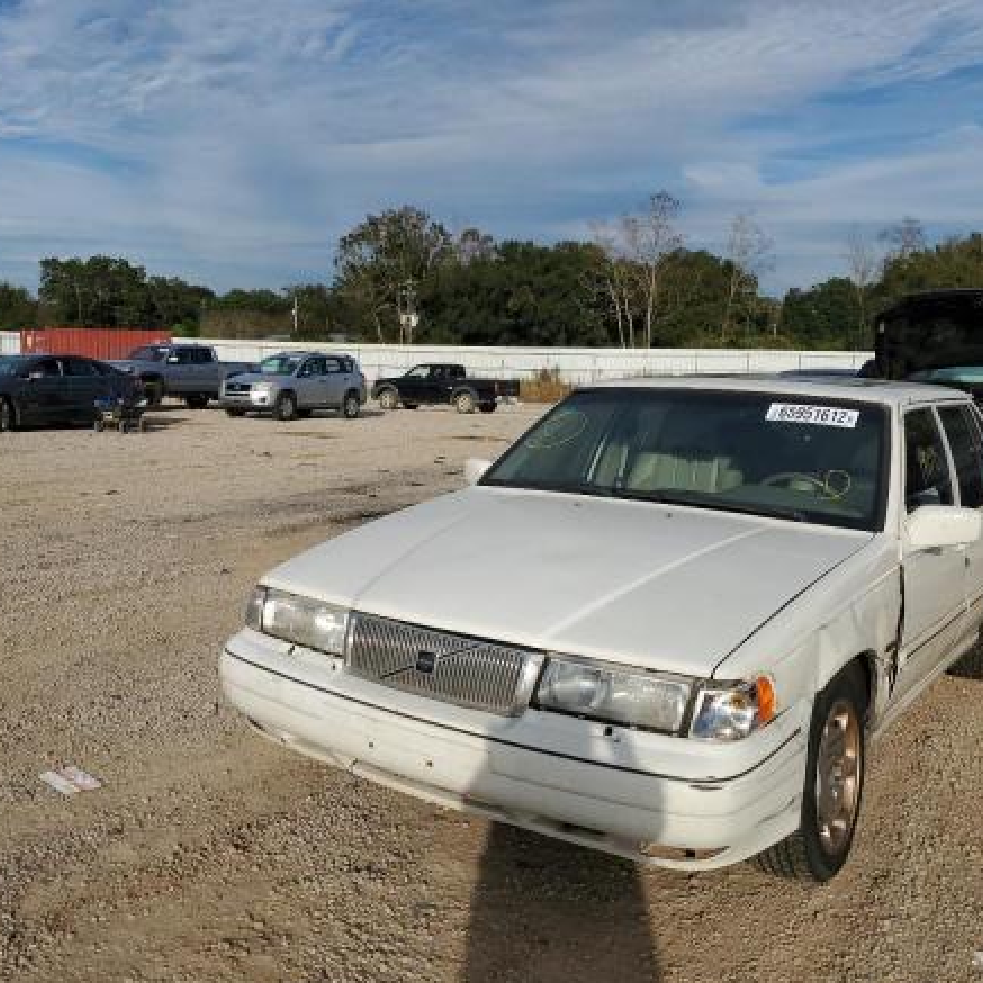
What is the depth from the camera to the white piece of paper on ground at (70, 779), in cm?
403.1
